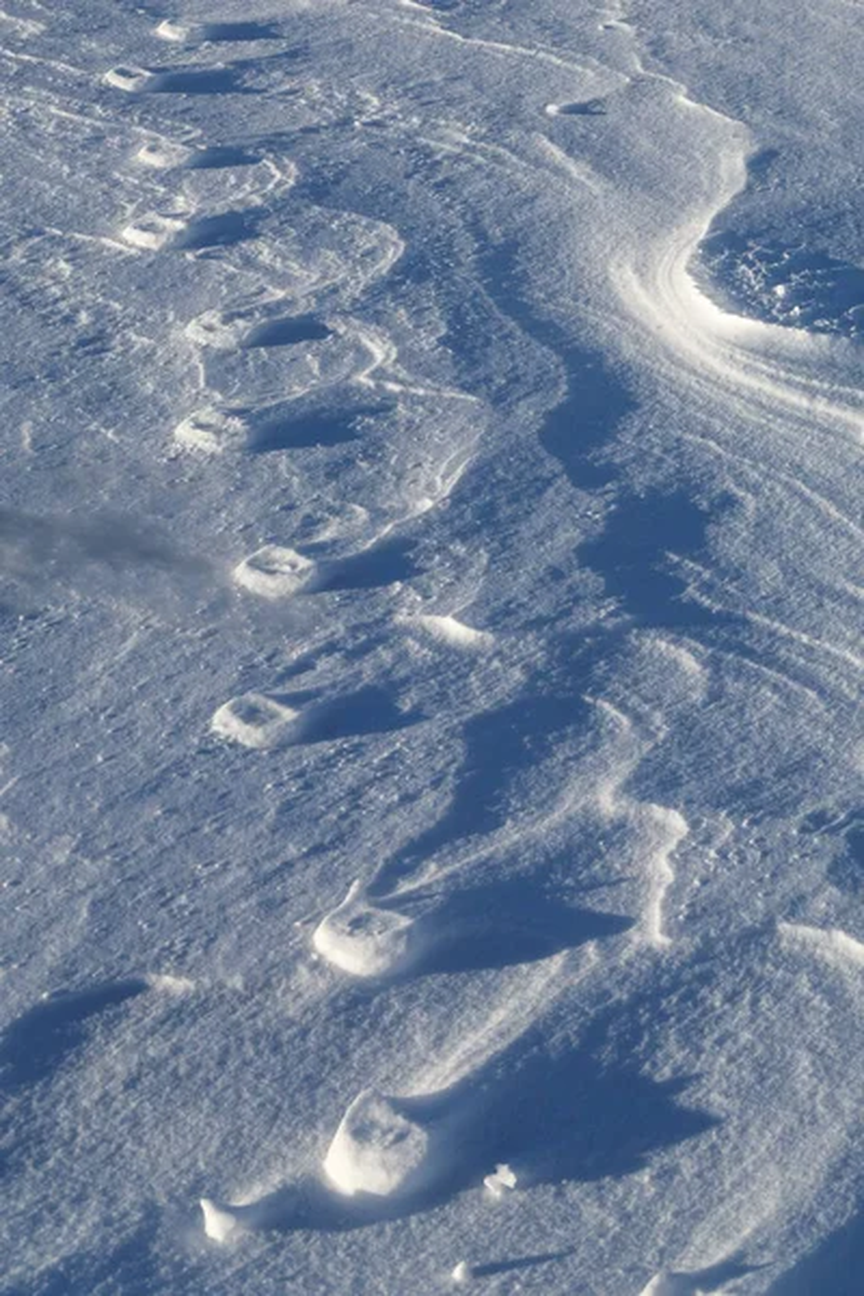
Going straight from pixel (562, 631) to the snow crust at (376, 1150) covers 0.70 m.
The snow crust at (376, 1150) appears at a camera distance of 2.30 m.
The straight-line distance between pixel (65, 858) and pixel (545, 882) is 0.46 m.
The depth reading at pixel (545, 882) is 2.53 m.
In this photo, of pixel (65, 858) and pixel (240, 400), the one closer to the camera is pixel (65, 858).
